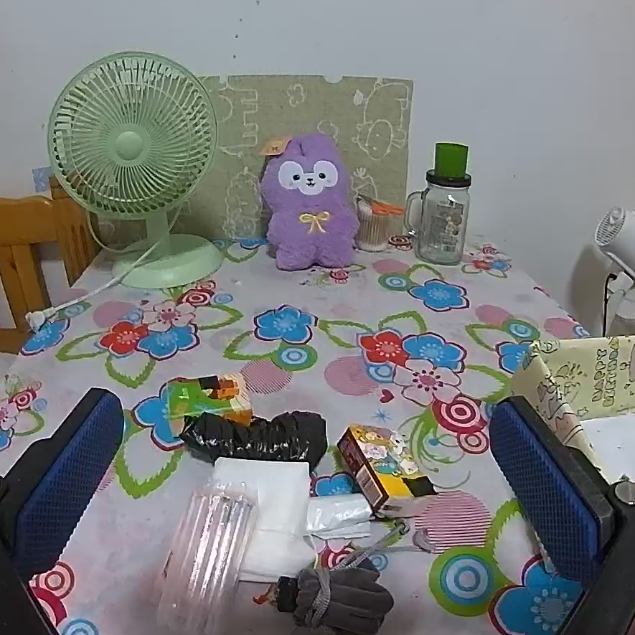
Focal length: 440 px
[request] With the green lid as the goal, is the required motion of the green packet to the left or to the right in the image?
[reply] right
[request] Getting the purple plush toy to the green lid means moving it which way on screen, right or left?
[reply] right
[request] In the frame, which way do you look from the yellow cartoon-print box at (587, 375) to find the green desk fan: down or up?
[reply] up
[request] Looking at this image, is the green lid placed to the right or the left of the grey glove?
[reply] right
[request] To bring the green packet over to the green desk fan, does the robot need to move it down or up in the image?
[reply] up
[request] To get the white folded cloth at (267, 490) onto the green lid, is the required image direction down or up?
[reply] up
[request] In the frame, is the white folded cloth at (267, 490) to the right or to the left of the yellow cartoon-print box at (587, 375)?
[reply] left
